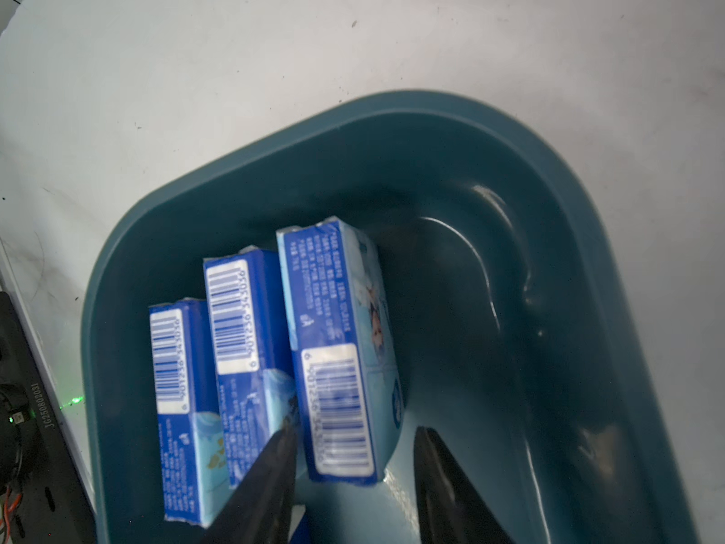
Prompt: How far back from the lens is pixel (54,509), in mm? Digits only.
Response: 196

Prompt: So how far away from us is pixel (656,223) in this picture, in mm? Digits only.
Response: 111

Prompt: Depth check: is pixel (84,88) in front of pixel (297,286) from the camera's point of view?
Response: Nope.

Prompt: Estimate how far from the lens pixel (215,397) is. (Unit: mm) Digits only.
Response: 111

